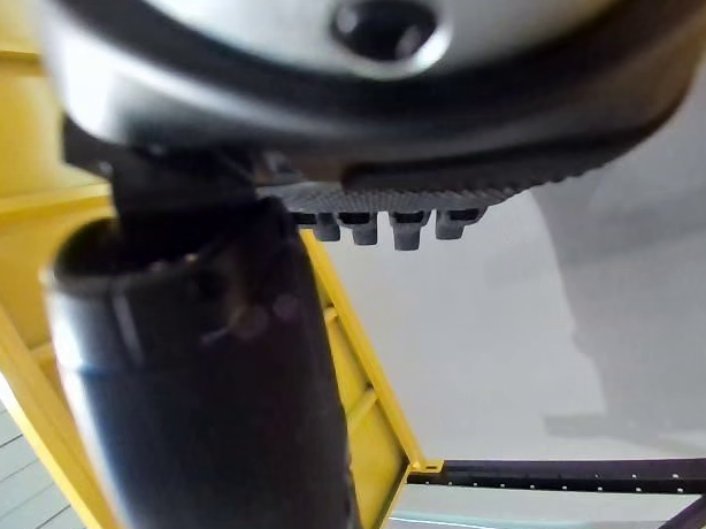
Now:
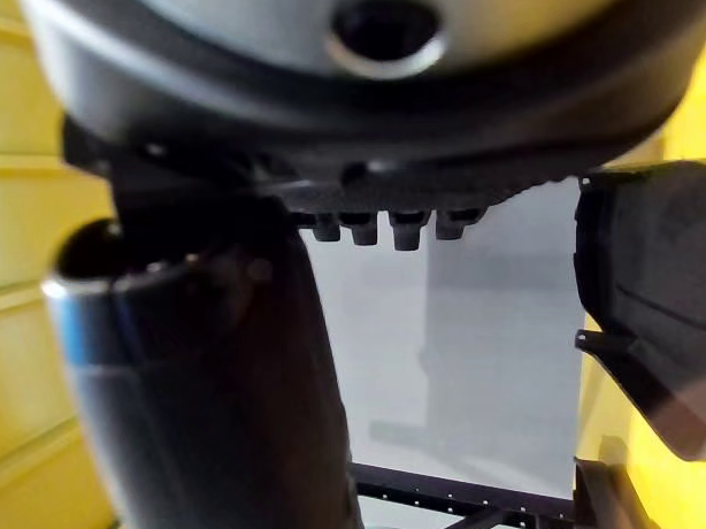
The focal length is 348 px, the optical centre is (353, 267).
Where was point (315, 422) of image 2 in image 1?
on the gripper
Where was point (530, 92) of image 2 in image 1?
on the gripper
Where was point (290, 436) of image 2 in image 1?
on the gripper
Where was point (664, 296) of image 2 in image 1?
out of view
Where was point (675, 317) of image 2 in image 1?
out of view
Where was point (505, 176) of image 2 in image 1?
on the gripper
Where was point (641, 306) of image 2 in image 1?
out of view
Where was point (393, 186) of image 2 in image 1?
on the gripper
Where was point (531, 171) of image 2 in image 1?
on the gripper
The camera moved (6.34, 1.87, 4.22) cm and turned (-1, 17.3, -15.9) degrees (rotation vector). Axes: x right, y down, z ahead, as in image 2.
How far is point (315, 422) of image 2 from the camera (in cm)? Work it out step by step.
In image 1: it moves with the camera, so can't triangulate
Depth ≈ 6.6 cm
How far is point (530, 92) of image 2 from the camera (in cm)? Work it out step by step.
In image 1: it moves with the camera, so can't triangulate
Depth ≈ 5.3 cm
